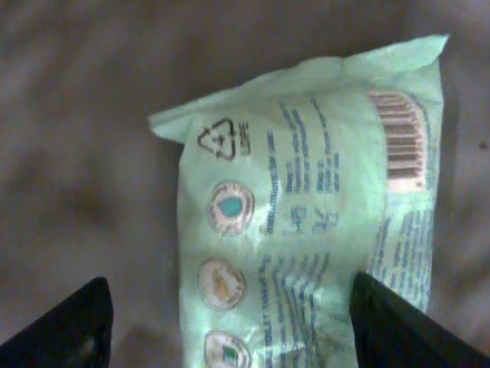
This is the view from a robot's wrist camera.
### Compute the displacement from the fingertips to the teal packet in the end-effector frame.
right by 18 millimetres, up by 33 millimetres and forward by 6 millimetres

